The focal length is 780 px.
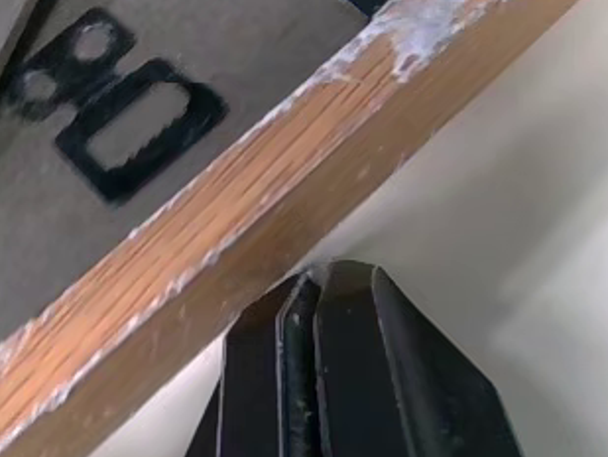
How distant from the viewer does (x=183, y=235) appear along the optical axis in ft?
0.29

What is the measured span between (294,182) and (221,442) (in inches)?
1.22

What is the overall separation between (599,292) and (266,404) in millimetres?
54

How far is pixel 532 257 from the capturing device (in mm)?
110

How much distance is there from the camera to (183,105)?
0.10m

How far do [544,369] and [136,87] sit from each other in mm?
65

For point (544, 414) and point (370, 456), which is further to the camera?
point (544, 414)

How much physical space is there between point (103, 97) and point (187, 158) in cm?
1.7

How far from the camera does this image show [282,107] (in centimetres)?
9.4

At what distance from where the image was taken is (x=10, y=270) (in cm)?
9.2

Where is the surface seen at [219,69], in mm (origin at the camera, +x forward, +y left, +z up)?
(101, 11, 21)

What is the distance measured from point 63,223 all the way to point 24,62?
1.10 inches

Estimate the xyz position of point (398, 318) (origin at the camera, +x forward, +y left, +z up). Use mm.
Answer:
(83, -10, -9)

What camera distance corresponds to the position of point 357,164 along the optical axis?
0.10 m

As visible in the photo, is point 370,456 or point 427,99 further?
point 427,99

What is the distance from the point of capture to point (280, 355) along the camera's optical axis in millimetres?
84

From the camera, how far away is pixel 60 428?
8.5 cm

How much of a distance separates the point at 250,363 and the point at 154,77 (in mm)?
41

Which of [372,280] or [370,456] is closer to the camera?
[370,456]

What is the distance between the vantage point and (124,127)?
3.93 inches

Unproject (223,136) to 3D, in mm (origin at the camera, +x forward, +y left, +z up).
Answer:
(96, 10, 11)
